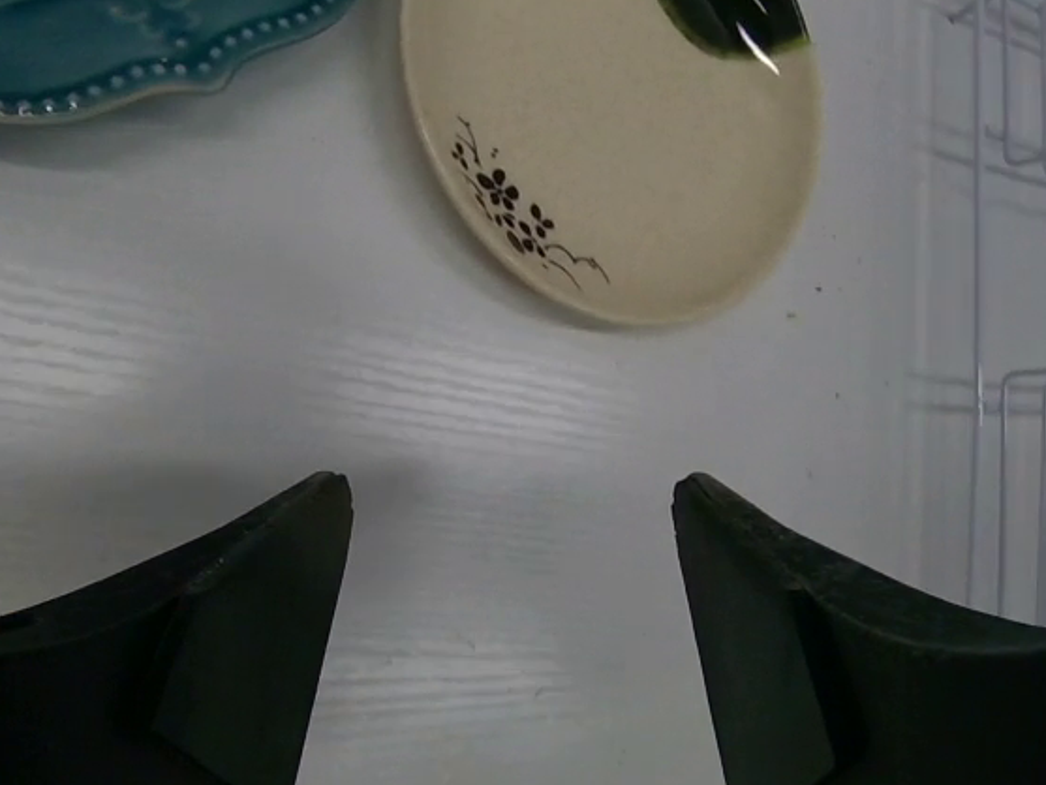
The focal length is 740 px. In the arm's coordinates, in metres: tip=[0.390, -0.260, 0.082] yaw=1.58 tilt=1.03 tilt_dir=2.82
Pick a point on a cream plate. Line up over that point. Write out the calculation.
Cream plate: at (611, 138)
Where the gripper would land: (413, 480)
Offset right in the image ≈ 0.064 m
Offset up in the image ≈ 0.108 m
Image right, in the arm's axes = (cos(yaw), sin(yaw)) = (cos(1.58), sin(1.58)) = (-0.009, 1.000)
Image up, in the arm's axes = (-sin(yaw), cos(yaw)) = (-1.000, -0.009)
Move = offset right × image right + offset up × image up = 0.064 × (-0.009, 1.000) + 0.108 × (-1.000, -0.009) = (-0.109, 0.063) m
Target = tip + move = (0.390, -0.260) + (-0.109, 0.063) = (0.281, -0.197) m
Length of the move = √((-0.109)² + 0.063²) = 0.126 m
Lined up before moving (within 0.02 m)? 0.126 ≥ 0.02, so no
